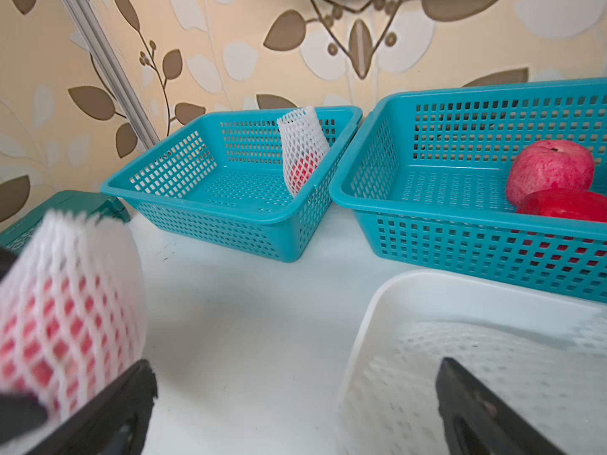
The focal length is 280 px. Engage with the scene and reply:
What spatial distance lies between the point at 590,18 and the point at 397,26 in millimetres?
204

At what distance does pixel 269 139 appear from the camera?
52.0 cm

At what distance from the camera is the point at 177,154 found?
1.731ft

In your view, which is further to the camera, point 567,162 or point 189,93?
point 189,93

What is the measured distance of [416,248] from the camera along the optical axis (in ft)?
0.968

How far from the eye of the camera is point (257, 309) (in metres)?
0.326

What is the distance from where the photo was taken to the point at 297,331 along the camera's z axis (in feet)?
0.974

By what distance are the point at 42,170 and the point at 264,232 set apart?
590mm

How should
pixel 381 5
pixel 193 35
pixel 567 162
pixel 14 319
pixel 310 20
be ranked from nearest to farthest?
pixel 14 319 → pixel 567 162 → pixel 381 5 → pixel 310 20 → pixel 193 35

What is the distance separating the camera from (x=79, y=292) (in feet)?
0.459

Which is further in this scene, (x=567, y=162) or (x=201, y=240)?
(x=201, y=240)

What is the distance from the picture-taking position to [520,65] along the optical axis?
14.51 inches

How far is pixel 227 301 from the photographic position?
13.56 inches

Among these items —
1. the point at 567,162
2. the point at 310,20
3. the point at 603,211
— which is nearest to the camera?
the point at 603,211

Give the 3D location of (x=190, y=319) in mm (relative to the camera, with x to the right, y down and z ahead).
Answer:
(-136, 102, 335)

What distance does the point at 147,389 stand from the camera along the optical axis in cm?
9.3

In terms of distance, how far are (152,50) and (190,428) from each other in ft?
2.175

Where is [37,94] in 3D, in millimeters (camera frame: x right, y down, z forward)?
(-553, -258, 547)

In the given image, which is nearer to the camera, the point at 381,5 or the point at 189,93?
the point at 381,5

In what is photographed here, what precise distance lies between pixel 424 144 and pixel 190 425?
1.475 feet

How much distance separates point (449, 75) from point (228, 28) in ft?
1.229

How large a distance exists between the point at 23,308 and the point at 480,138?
0.498 metres

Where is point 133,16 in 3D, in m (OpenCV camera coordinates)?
(-0.352, -0.406, 0.549)
